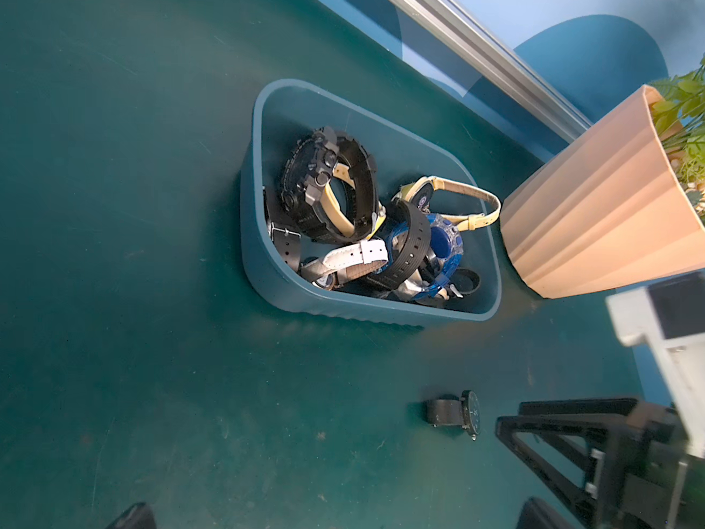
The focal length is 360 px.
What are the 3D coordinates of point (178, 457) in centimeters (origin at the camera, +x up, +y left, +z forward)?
(-10.7, 10.3, 20.3)

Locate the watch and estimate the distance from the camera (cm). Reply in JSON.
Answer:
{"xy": [453, 413], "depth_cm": 31.2}

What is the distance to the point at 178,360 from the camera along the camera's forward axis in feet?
0.722

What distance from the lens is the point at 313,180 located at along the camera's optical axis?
10.68 inches

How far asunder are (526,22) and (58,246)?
541mm

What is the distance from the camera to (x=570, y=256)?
43.8cm

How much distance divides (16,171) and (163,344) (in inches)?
4.93

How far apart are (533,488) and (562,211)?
11.13 inches

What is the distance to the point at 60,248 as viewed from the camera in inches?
8.06

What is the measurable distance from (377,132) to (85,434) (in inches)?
11.34

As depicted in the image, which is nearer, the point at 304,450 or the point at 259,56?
the point at 304,450

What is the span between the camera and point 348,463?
262mm

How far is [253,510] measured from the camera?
216 millimetres

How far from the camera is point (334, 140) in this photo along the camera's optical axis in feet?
0.942

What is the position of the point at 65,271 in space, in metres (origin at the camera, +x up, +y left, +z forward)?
(-0.004, 0.166, 0.203)

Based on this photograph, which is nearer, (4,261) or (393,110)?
(4,261)

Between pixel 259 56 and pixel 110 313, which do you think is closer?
pixel 110 313

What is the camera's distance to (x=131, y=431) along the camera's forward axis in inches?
7.65
